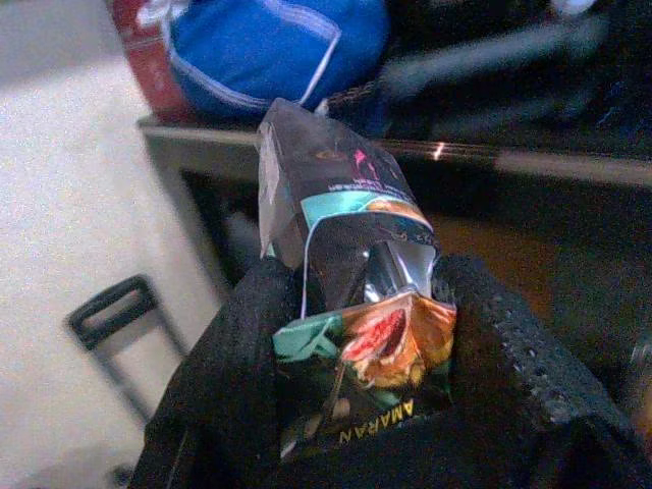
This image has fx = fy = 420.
### What's the as-the-crow-flies distance from the point at (x=507, y=430) to the point at (x=83, y=333)? Report lengths in cm.
About 73.0 cm

### Do you have the snack wrapper in sight? Write 1 for yes and 0 for no.
1

